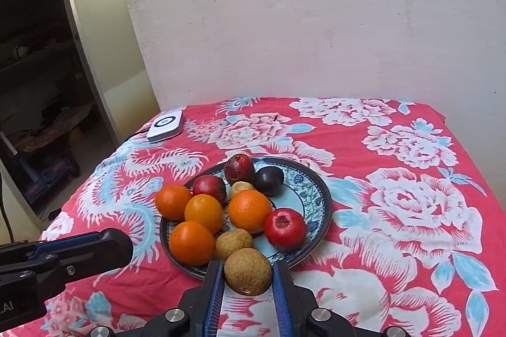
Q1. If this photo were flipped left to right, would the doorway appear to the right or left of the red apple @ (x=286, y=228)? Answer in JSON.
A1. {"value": "right"}

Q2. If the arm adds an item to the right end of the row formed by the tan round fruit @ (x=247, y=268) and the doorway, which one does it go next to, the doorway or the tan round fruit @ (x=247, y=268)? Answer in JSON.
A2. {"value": "the tan round fruit"}

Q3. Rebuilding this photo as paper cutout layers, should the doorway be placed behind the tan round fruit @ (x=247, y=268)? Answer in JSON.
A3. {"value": "yes"}

